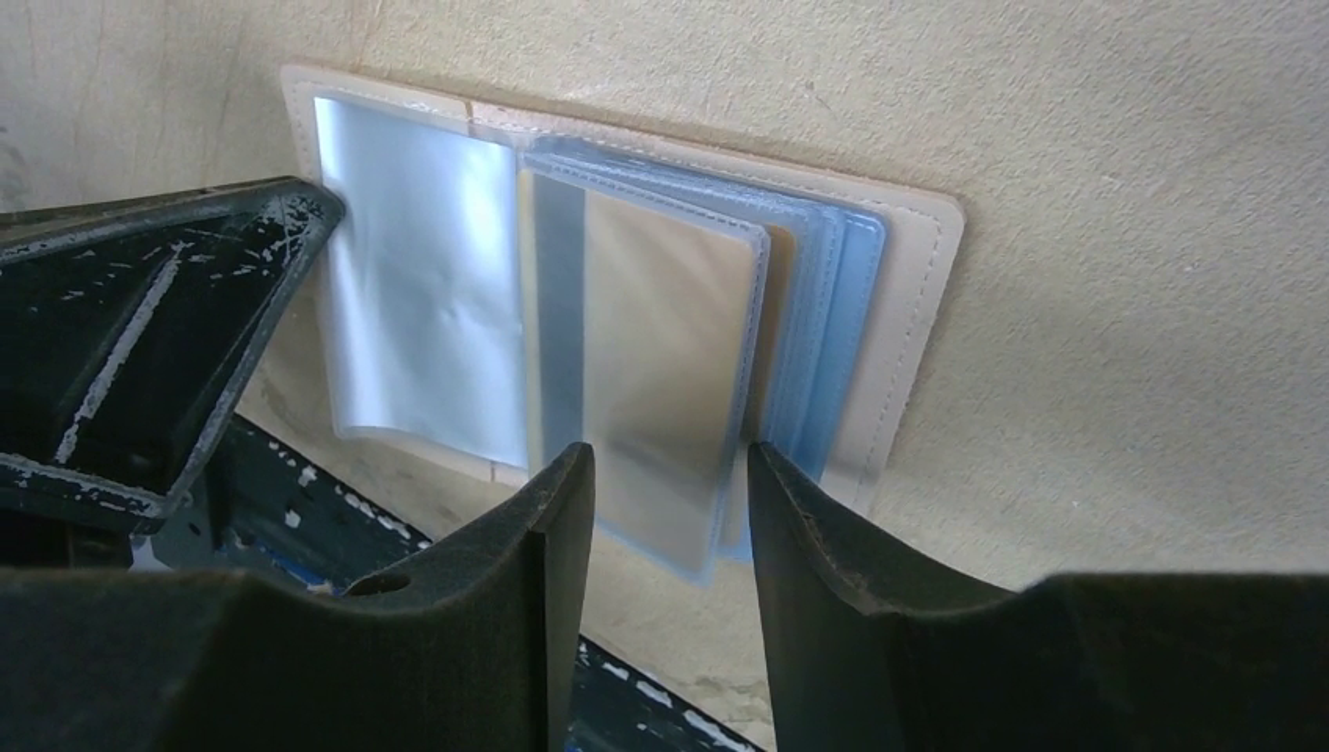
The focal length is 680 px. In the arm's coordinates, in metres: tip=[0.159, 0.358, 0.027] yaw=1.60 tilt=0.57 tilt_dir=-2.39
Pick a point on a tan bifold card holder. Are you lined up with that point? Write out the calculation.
Tan bifold card holder: at (629, 290)
Where the gripper would land: (688, 433)
Error right in the image ≈ -0.014 m
Error up in the image ≈ 0.032 m
Image right, in the arm's axes = (cos(yaw), sin(yaw)) = (cos(1.60), sin(1.60)) = (-0.029, 1.000)
Image up, in the arm's axes = (-sin(yaw), cos(yaw)) = (-1.000, -0.029)
Move = error right * image right + error up * image up = -0.014 * (-0.029, 1.000) + 0.032 * (-1.000, -0.029) = (-0.032, -0.015) m
Goal = tip + move = (0.159, 0.358) + (-0.032, -0.015) = (0.127, 0.343) m
Distance to move = sqrt((-0.032)^2 + (-0.015)^2) = 0.035 m
Lined up (within 0.02 m)? 0.035 >= 0.02, so no
